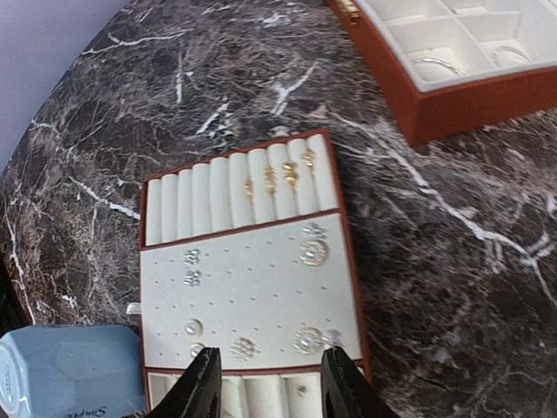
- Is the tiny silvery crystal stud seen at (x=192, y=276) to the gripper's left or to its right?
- Left
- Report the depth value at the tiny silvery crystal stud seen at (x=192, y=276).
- Approx. 19.2 centimeters
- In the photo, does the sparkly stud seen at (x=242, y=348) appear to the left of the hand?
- Yes
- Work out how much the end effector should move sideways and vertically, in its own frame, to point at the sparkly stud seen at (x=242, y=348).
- 1.8 centimeters left, 6.1 centimeters down
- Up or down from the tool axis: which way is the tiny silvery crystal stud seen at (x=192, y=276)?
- Down
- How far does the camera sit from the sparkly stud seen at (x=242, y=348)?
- Approx. 16.7 centimeters
